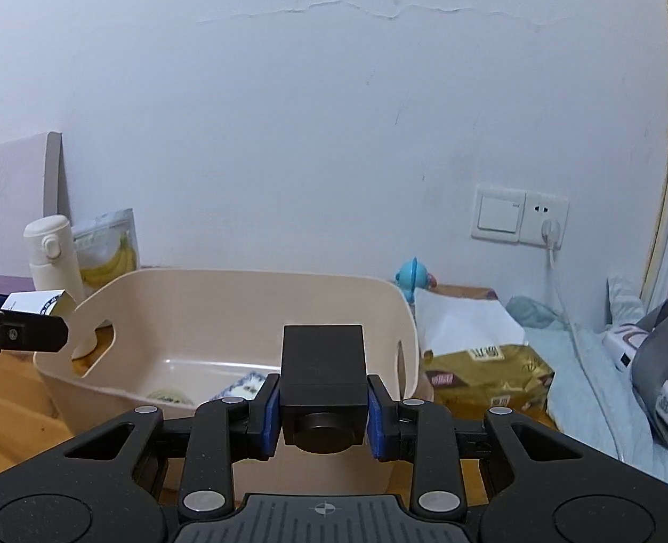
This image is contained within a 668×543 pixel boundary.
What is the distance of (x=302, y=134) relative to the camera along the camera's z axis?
60.8 centimetres

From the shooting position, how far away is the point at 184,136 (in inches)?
24.64

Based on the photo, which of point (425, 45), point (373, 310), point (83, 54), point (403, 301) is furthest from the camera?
point (83, 54)

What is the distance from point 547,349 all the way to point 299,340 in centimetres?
44.1

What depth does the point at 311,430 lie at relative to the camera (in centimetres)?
11.6

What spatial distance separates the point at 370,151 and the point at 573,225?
377 millimetres

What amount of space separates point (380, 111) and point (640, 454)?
593 millimetres

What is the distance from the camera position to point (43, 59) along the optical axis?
0.578m

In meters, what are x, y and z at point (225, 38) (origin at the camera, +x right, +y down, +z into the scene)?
(-0.174, -0.384, 0.556)

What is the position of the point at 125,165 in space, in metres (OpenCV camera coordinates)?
(-0.389, -0.203, 0.656)

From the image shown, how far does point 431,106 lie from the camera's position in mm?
569

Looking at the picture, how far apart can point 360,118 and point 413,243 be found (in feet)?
0.730

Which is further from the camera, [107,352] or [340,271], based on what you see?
[340,271]

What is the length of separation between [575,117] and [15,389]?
0.905 m

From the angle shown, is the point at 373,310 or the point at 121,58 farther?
the point at 121,58

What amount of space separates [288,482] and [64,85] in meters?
0.809

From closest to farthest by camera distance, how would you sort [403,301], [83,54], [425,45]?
[403,301]
[425,45]
[83,54]

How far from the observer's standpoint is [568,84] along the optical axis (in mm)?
518

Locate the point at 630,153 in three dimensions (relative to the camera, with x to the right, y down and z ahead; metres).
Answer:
(0.527, -0.217, 0.540)

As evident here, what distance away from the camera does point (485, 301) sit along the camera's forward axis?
1.417 ft

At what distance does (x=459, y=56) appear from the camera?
1.744 feet

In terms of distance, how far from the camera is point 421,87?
56.0cm

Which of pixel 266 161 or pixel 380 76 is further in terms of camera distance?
pixel 266 161
